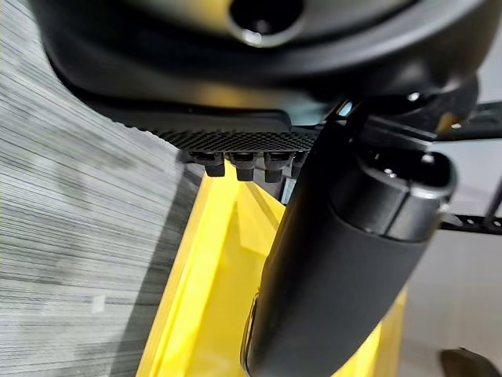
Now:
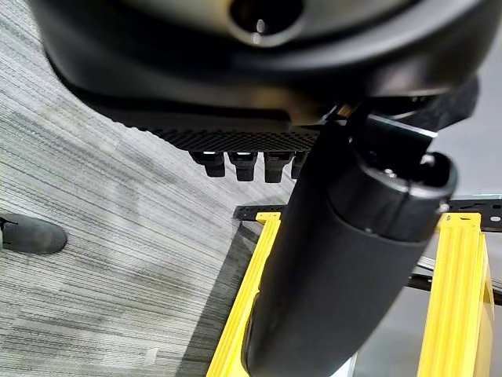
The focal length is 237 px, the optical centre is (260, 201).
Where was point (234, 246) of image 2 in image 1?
[181, 191]
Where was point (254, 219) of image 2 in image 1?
hidden
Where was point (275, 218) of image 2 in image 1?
hidden
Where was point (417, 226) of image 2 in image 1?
on the gripper
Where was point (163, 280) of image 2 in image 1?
[101, 226]
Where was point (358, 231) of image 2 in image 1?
on the gripper
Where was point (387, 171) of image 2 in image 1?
on the gripper
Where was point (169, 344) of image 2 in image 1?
[117, 291]
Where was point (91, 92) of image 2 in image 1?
on the gripper
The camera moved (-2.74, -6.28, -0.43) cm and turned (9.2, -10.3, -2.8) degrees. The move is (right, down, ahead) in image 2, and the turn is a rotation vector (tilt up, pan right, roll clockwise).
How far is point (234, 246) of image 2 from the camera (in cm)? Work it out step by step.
Match in image 1: (181, 191)
Lens distortion: small
Without the rotation = (181, 191) rotated by (-9.2, 10.3, 2.8) degrees = (226, 226)
Parallax in y = 226 - 246 = -20 px
Pixels from centre = 226 - 201 = 25 px
Depth = (focal length · move down - pixels from centre · move ahead) / parallax = (237 · (-6.28) - 25 · (-0.43)) / (-20) = (-1488.36 - (-10.75)) / (-20) = -1477.61 / (-20) = 73.9 cm
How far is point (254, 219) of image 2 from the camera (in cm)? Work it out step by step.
Match in image 1: hidden, so can't triangulate
Depth by eye ≈ 66.7 cm
